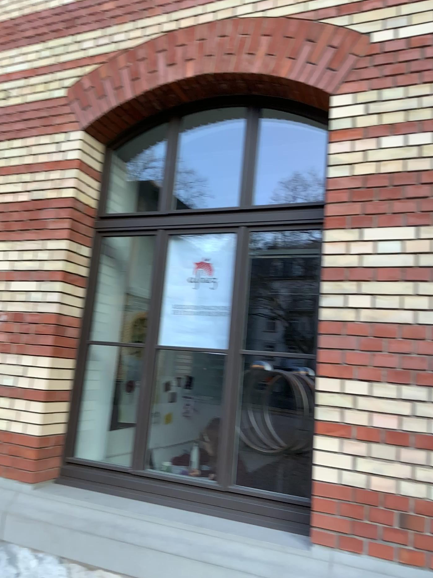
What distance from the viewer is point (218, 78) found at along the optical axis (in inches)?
121

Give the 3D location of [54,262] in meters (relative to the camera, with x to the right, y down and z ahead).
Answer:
(-1.08, -0.18, 3.32)

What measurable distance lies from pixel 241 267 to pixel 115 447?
1.99 meters

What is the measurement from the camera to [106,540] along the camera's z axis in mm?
2678

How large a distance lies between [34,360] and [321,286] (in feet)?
6.22

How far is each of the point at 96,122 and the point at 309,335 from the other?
2.12 m

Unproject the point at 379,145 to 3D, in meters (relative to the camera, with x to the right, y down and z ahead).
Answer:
(0.85, -0.75, 2.59)

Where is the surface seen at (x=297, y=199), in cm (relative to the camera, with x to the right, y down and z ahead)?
(73, -81, 447)

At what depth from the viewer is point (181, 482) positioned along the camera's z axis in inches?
114

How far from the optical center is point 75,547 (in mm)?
2718

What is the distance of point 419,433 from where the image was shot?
2.28 metres

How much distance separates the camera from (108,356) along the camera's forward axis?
394cm

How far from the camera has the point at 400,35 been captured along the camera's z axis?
265cm

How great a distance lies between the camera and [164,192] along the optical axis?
12.9ft

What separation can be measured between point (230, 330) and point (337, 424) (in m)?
0.86

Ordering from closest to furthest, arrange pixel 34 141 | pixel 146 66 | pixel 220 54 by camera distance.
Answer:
1. pixel 220 54
2. pixel 146 66
3. pixel 34 141

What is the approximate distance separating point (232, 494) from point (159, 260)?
4.95 feet

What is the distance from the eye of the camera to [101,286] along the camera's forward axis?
12.6ft

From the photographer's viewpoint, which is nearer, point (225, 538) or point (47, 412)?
point (225, 538)

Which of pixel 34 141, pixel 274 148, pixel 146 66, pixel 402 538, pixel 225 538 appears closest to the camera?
pixel 402 538

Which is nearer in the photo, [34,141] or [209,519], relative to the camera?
[209,519]

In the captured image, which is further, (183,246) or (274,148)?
(274,148)

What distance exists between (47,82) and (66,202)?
96 centimetres
